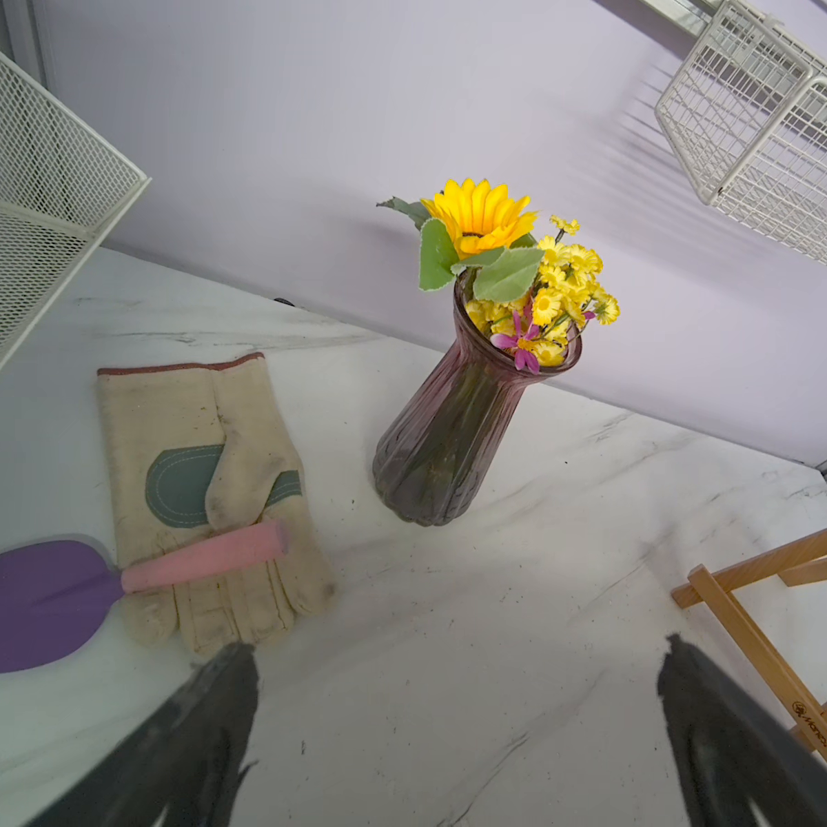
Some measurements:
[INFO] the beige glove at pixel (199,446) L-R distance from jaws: 222 mm left
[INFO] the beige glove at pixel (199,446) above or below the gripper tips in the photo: above
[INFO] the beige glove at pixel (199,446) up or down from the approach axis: down
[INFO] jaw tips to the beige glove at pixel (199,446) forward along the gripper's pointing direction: 268 mm
